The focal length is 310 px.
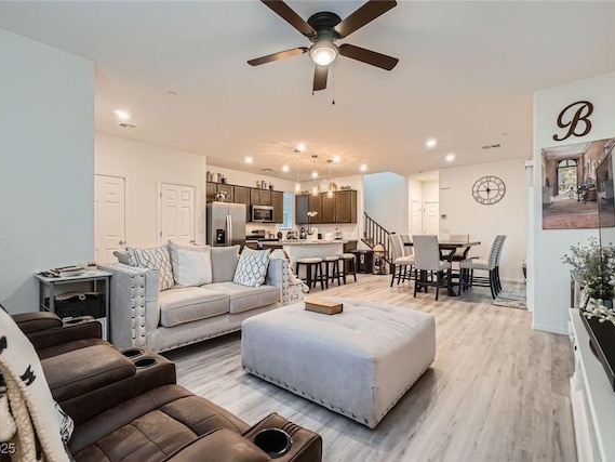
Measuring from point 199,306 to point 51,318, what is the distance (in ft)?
3.91

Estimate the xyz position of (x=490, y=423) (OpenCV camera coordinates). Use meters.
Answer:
(1.09, 1.15, 1.88)

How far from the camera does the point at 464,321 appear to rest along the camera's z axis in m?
3.89

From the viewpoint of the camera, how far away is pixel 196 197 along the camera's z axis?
20.7ft

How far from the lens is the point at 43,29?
7.89ft

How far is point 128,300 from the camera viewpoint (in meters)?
2.51

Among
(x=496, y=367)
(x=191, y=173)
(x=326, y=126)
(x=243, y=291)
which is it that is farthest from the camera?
(x=191, y=173)

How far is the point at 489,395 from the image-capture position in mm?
2189

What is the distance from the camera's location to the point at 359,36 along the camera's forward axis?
2518mm

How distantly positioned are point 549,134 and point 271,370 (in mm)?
3756

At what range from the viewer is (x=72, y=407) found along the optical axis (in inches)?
42.3

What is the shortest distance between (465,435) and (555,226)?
2764mm

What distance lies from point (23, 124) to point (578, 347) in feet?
13.3

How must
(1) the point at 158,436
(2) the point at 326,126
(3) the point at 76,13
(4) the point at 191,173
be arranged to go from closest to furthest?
(1) the point at 158,436
(3) the point at 76,13
(2) the point at 326,126
(4) the point at 191,173

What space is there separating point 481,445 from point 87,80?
4115 mm

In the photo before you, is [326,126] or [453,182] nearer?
[326,126]

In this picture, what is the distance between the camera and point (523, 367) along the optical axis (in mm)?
2630

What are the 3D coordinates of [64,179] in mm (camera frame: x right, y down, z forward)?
(-2171, -463, 2720)

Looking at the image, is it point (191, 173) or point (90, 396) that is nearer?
point (90, 396)

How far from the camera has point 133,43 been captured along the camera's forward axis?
2567 millimetres

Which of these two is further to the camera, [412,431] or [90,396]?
[412,431]

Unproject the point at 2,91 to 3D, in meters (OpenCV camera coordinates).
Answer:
(-2.43, -1.11, 2.42)

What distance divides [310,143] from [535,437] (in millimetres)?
4753
